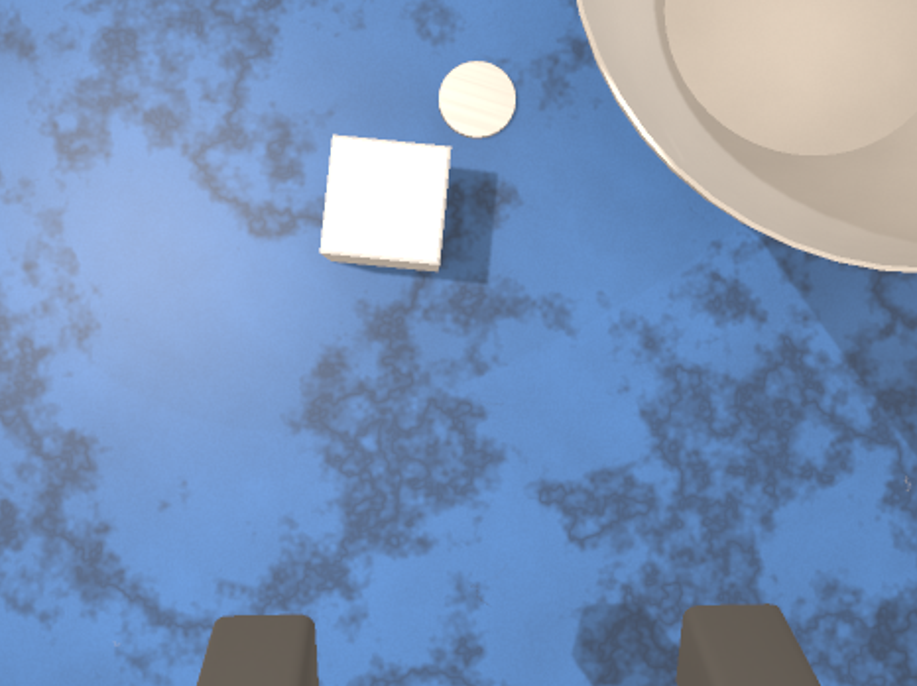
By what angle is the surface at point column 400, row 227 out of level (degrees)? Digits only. 0
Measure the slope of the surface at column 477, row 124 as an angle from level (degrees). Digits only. 2
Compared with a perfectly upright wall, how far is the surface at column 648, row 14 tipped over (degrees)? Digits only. 41
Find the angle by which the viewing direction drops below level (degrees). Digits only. 88
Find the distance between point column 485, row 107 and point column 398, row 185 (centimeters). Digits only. 4
